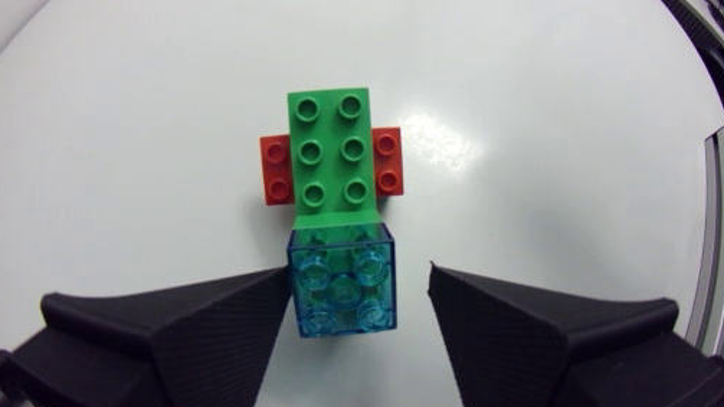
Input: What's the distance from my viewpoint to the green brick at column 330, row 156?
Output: 11.7 cm, roughly.
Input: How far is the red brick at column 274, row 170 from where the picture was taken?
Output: Its depth is about 13.4 cm.
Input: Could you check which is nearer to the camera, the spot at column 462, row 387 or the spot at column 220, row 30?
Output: Pretty sure it's the spot at column 462, row 387.
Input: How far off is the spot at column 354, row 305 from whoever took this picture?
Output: 9.9 cm or so.
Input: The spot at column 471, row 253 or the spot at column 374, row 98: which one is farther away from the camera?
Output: The more distant is the spot at column 374, row 98.
